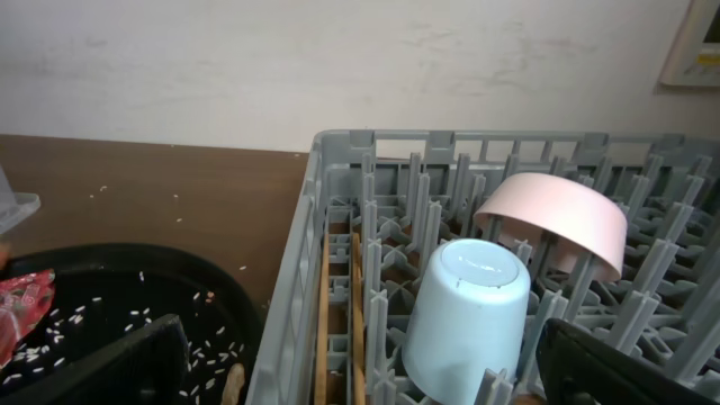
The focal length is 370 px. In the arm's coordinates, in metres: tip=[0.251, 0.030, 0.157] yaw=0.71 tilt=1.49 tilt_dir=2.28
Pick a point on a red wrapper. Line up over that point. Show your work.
Red wrapper: at (28, 290)
Spot straight below the gripper: below the picture
Offset right in the picture ≈ -0.299 m
Offset up in the picture ≈ 0.177 m
Picture right, in the arm's axes = (cos(yaw), sin(yaw)) = (cos(0.71), sin(0.71)) = (0.758, 0.652)
Picture up, in the arm's axes = (-sin(yaw), cos(yaw)) = (-0.652, 0.758)
Move = offset right * picture right + offset up * picture up = -0.299 * (0.758, 0.652) + 0.177 * (-0.652, 0.758) = (-0.342, -0.061) m
Target = tip + move = (0.251, 0.030) + (-0.342, -0.061) = (-0.091, -0.031) m
Length of the move = sqrt((-0.342)^2 + (-0.061)^2) = 0.347 m
Lined up already (within 0.02 m)? 0.347 >= 0.02, so no
